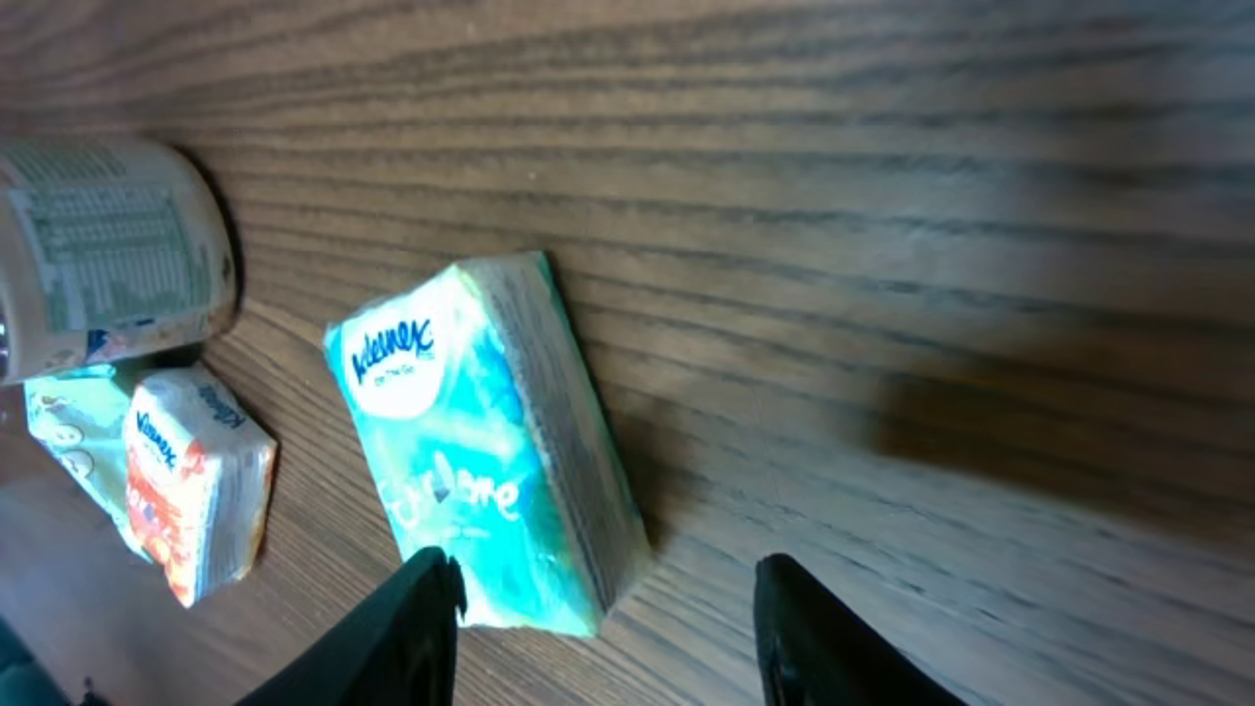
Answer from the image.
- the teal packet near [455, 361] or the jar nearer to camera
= teal packet
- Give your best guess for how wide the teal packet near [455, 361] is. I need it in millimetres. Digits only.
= 51
